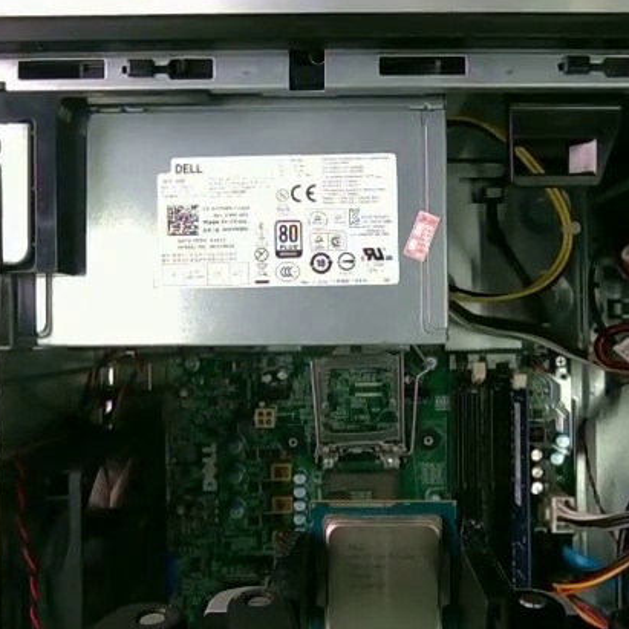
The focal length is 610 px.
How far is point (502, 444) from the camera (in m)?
0.328
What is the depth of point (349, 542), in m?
0.151
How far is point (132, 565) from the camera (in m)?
0.243
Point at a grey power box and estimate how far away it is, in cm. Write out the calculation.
Position in the image: (241, 219)
Edge pixels: (87, 221), (443, 221)
Span in pixels = 443 - 87 = 356 px
Actual span ≈ 11.5 cm
Depth = focal length · actual span / span in pixels = 610 · 11.5 / 356 = 19.7 cm
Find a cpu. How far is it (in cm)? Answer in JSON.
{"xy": [383, 579], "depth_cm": 15.1}
